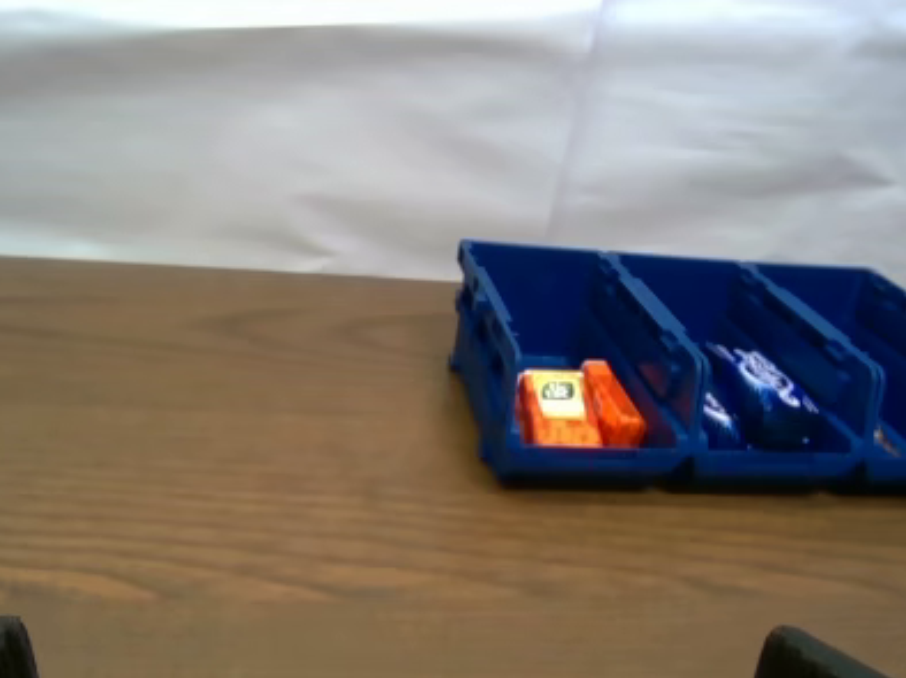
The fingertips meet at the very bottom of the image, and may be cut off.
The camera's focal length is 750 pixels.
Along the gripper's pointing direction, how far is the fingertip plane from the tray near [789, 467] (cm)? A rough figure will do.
28 cm

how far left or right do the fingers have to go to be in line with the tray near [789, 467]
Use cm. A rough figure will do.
right by 20 cm

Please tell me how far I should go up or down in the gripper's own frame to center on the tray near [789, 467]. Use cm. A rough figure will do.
down by 14 cm

